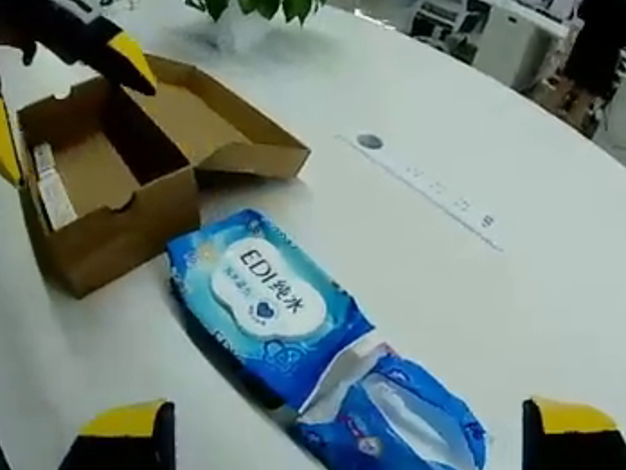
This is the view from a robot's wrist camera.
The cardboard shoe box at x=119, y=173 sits 0.447m from the camera.
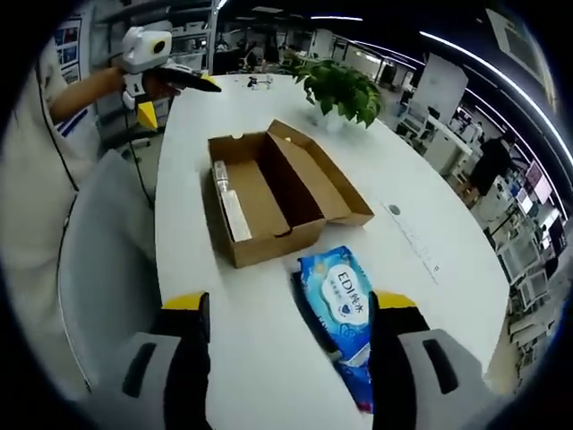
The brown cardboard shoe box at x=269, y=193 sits 0.434m from the camera.
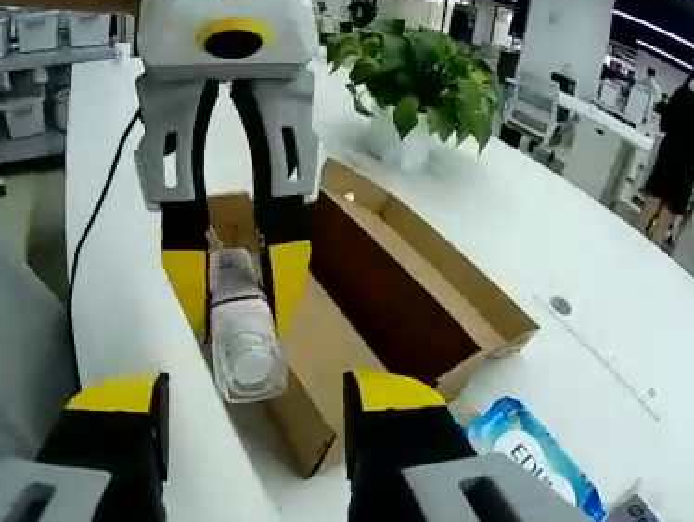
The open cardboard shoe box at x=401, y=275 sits 0.379m from the camera.
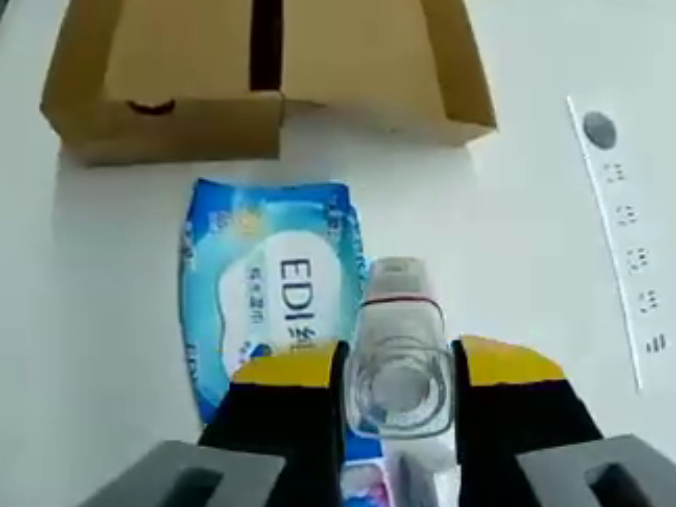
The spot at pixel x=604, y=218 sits 0.334m from the camera.
